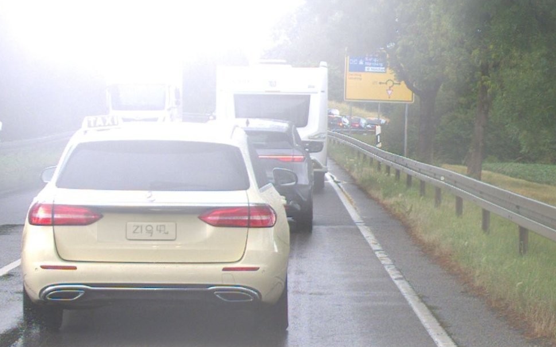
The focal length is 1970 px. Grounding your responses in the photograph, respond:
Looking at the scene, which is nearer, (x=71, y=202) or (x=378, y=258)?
(x=71, y=202)

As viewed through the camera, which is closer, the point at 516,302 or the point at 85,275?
the point at 85,275

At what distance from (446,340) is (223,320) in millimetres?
1602

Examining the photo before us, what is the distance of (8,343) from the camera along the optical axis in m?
12.8

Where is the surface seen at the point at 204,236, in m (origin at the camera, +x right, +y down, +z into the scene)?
(-0.47, 0.40, 12.64)

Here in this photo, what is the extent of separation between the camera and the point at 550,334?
13.4m

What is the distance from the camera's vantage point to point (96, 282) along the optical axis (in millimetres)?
12602

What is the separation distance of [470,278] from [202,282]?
6275 millimetres

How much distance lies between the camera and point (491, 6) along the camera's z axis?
1410 inches

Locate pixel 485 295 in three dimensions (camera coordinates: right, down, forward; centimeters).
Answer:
(176, 103, 1670)

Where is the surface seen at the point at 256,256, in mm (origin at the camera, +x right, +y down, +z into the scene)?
(-138, 536, 12733)

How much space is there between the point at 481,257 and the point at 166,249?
7.41 meters

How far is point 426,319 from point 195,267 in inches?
110

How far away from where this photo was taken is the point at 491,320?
14750 mm

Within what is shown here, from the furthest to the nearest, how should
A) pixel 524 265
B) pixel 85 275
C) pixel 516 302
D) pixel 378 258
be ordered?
1. pixel 378 258
2. pixel 524 265
3. pixel 516 302
4. pixel 85 275

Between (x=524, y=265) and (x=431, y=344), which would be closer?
(x=431, y=344)

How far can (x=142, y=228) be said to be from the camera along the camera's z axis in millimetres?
12686

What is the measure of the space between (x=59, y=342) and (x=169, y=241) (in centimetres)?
103

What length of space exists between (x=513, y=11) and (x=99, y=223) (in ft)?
76.3

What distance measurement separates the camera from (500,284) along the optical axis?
17.1 meters

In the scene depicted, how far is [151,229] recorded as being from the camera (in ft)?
41.9

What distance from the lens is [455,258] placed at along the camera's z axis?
20.6 meters

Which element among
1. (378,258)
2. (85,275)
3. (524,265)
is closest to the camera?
(85,275)
